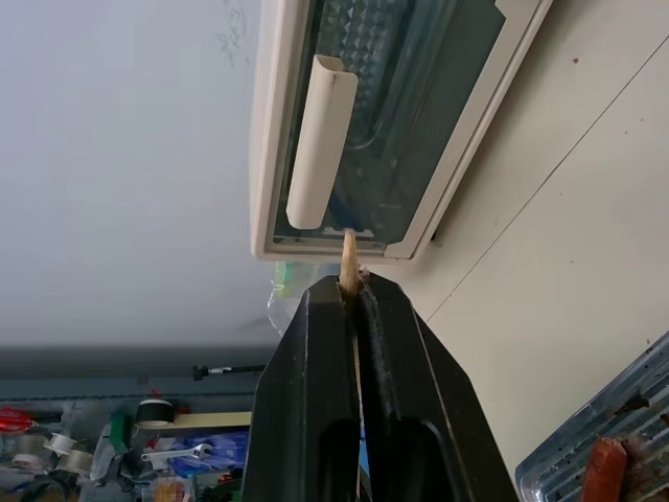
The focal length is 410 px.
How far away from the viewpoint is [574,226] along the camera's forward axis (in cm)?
27.3

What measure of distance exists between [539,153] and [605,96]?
0.194ft

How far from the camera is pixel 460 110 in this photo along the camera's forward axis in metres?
0.332

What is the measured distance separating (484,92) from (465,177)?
9.8cm

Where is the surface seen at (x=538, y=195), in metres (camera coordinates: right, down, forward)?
(0.156, -0.041, 0.305)

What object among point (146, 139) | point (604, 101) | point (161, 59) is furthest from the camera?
point (146, 139)

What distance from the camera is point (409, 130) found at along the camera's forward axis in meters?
0.353

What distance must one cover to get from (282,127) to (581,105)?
20.7cm

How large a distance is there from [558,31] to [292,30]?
7.26 inches

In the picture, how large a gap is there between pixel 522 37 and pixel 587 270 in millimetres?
169

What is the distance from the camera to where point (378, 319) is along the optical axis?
73mm

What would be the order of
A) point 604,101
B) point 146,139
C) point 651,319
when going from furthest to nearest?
1. point 146,139
2. point 604,101
3. point 651,319

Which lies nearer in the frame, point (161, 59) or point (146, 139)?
point (161, 59)

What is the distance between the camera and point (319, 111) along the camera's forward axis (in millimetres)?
275

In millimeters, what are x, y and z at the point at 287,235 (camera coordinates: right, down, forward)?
(-39, -15, 409)

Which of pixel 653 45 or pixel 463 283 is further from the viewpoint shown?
pixel 463 283

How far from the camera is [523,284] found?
12.63 inches

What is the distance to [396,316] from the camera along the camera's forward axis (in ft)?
0.242

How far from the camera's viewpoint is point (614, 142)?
245 mm

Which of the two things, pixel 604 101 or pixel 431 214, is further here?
pixel 431 214

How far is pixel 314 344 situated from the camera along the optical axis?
0.221 feet

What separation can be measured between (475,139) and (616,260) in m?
0.150

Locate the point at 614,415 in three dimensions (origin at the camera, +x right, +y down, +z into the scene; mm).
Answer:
(161, 92, 230)
